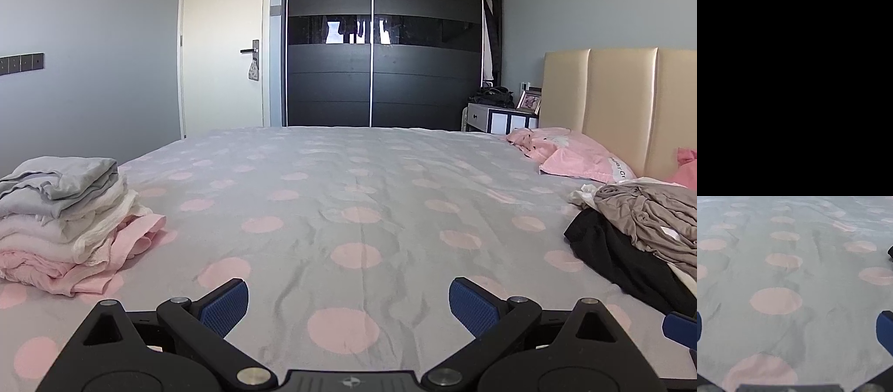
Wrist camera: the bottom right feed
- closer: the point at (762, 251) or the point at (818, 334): the point at (818, 334)
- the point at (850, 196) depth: 1.124 metres
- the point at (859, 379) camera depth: 0.262 metres
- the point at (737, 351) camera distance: 0.298 metres
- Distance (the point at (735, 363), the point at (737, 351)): 0.021 metres
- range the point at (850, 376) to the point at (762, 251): 0.364 metres
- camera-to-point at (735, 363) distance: 0.280 metres
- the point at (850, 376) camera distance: 0.267 metres
